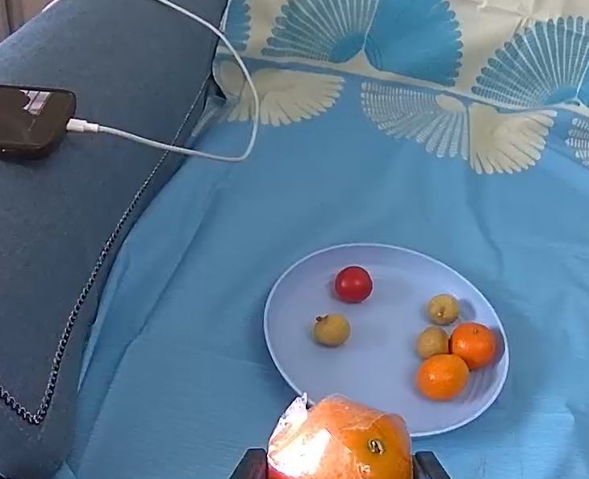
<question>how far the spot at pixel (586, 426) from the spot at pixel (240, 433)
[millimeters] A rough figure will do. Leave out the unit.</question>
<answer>271</answer>
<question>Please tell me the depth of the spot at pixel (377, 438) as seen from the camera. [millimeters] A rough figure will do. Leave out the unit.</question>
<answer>122</answer>
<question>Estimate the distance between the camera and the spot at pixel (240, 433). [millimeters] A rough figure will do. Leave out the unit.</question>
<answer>405</answer>
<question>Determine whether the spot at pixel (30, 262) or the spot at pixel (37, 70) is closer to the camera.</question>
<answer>spot at pixel (30, 262)</answer>
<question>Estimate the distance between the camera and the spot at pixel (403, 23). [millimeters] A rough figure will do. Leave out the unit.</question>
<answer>745</answer>
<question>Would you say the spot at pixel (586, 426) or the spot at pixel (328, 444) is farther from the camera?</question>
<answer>spot at pixel (586, 426)</answer>
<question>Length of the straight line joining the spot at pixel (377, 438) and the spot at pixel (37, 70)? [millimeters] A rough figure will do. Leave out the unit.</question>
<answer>449</answer>
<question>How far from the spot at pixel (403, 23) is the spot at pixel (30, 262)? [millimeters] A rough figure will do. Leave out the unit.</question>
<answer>573</answer>
